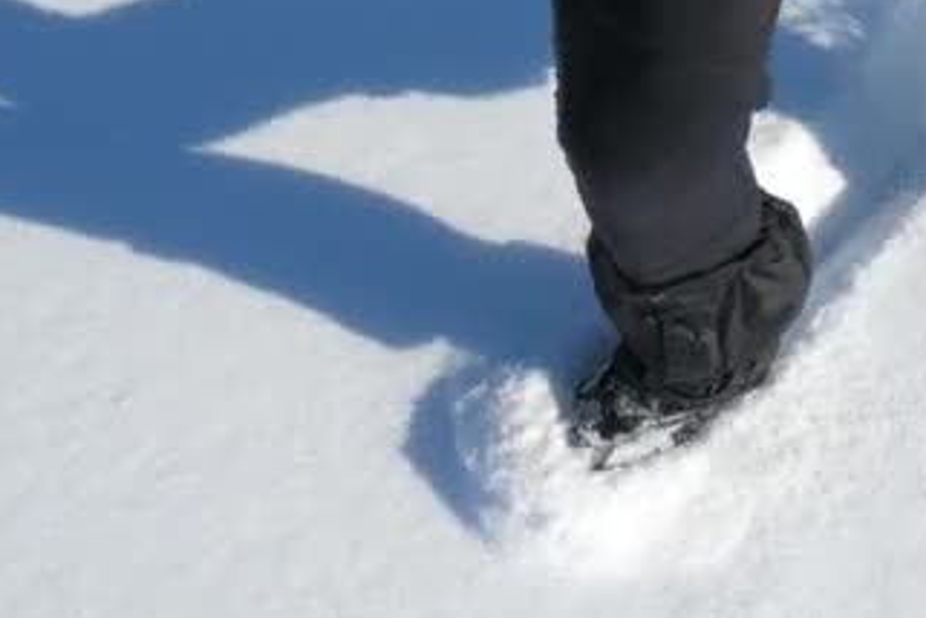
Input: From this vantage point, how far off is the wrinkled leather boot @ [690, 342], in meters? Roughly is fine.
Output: Roughly 1.34 meters from the viewpoint.
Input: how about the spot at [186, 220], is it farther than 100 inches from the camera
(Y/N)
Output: N.
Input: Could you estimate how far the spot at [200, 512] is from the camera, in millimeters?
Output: 1434 millimeters.
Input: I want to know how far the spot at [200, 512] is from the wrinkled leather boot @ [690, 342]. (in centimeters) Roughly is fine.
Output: They're about 35 centimeters apart.
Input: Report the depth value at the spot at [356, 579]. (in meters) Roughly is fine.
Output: Somewhere near 1.41 meters.
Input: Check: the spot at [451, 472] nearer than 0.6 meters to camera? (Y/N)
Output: N.
